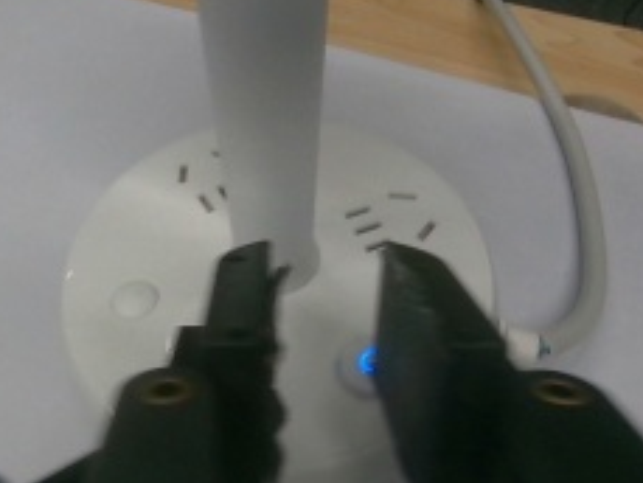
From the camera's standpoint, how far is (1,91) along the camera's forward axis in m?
0.250

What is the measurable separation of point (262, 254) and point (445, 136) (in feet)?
0.447

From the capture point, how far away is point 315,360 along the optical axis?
145 millimetres

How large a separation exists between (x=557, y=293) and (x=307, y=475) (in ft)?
0.346

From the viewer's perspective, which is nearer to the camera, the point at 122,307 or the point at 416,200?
the point at 122,307

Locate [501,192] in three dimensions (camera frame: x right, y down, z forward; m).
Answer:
(0.063, -0.017, 0.223)

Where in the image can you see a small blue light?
[366, 360]

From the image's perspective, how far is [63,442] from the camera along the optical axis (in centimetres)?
15.9

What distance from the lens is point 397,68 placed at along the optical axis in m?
0.265

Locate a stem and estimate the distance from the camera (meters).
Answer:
(262, 71), 0.107 meters

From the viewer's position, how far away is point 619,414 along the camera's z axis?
0.230 ft

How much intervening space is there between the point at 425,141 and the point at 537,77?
0.059 metres

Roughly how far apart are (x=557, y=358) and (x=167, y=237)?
11.7 centimetres

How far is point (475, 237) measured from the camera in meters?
0.172

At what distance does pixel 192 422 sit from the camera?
0.214 ft

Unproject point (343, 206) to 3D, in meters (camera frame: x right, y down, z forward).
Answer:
(0.006, -0.010, 0.175)

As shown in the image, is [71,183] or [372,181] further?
[71,183]

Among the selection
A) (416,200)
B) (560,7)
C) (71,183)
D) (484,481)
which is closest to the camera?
(484,481)

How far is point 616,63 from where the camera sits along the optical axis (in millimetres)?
308
